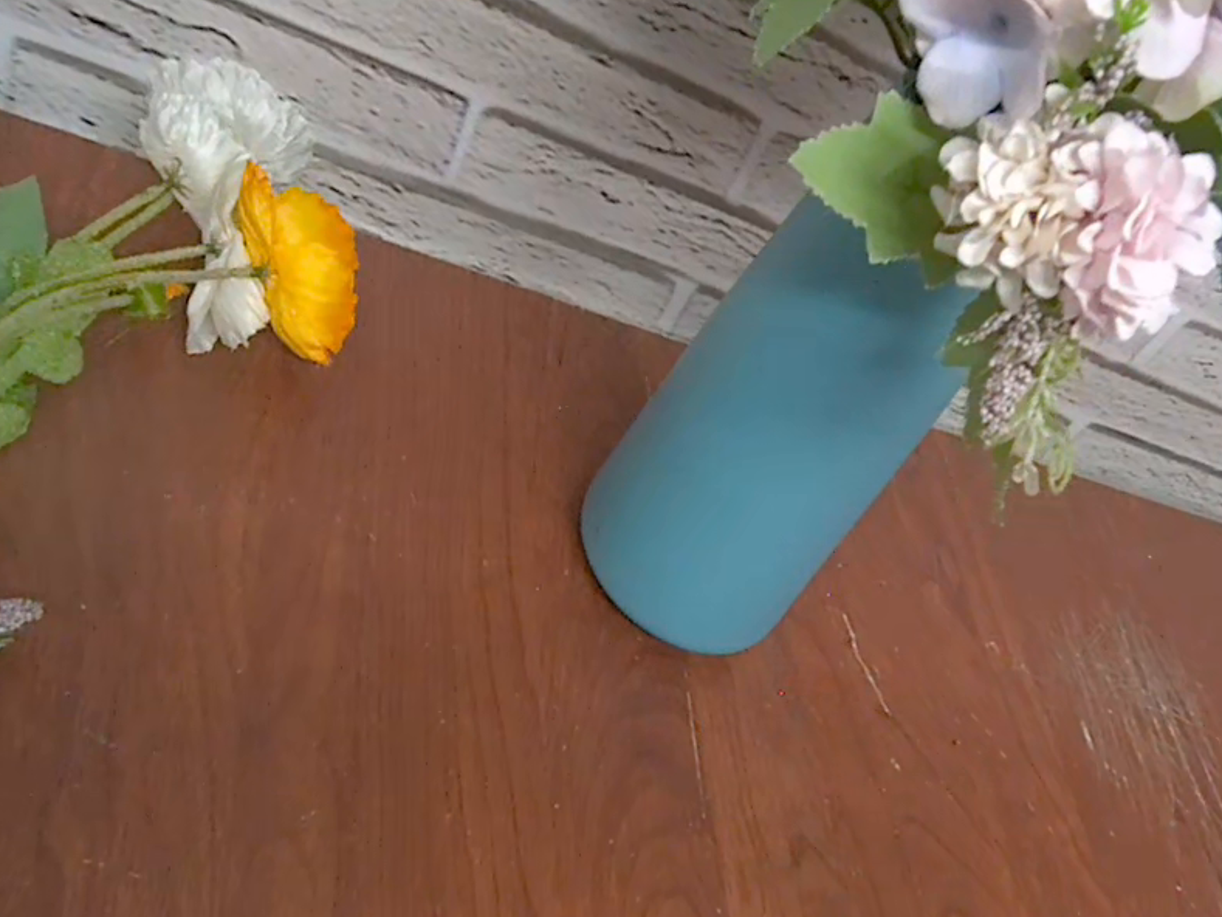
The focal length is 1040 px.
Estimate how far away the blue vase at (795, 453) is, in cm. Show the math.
Physical size ≈ 8.6 cm
Opposite edges: (677, 365), (867, 507)
Size in pixels = √((867 − 677)² + (507 − 365)²) = 237 px
Distance from the camera = focal length × physical size / size in pixels = 1040 × 8.6 / 237 = 37.7 cm
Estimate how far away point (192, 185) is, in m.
0.414
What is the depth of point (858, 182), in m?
0.249
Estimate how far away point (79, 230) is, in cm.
38.5
